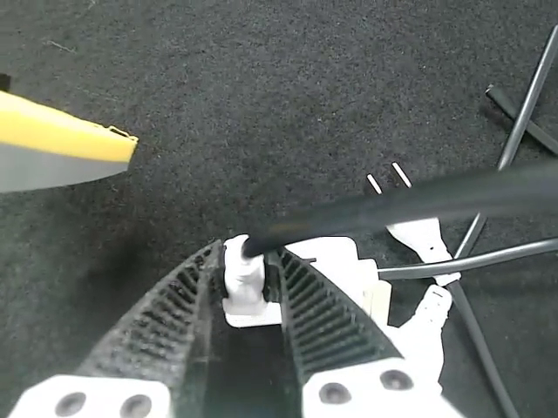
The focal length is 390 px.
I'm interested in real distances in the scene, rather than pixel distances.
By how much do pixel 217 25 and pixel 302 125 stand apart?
0.07 meters

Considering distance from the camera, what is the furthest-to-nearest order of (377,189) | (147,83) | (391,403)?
(147,83), (377,189), (391,403)

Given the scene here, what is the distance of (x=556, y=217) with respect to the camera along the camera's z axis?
167mm

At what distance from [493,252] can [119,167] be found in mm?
142

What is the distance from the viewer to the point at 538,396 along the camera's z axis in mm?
146

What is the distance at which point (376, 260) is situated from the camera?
0.16 metres

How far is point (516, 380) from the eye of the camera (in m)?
0.15

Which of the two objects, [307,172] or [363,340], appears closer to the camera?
[363,340]

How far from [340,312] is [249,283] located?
33 millimetres

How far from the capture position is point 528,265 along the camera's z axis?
0.528 ft

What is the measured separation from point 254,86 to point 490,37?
0.12 m

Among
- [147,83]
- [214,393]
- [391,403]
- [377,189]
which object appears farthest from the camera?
[147,83]

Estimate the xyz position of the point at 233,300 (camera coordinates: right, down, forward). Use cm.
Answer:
(-1.3, 3.1, 12.4)

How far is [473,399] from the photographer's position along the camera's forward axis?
0.14 m

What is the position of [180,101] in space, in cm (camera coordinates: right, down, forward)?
(-4.4, -4.8, 18.6)

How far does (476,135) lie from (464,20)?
66 mm

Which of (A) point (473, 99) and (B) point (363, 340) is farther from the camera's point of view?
(A) point (473, 99)

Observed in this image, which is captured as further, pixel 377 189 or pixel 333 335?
pixel 377 189

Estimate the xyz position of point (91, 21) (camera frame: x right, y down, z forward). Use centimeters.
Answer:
(-9.2, -9.2, 20.1)

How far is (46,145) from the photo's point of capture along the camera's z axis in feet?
0.35

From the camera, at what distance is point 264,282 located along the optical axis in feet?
0.41

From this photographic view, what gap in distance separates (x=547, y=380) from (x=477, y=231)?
0.06 meters

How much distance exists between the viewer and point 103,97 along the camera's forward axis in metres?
0.19
